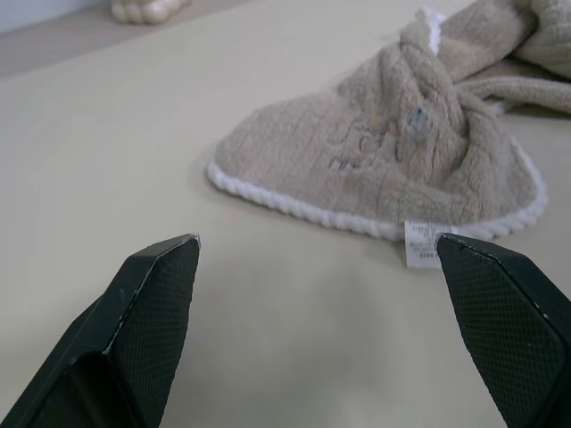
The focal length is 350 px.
Query: Is point [365, 152] or point [166, 16] the nearer one?
Result: point [365, 152]
Query: point [171, 328] vs point [417, 193], which is further away
Result: point [417, 193]
Query: When you look at this photo, can you tell me which of the two, point [462, 282] or point [384, 172], is positioned farther away from the camera that took it?
Result: point [384, 172]
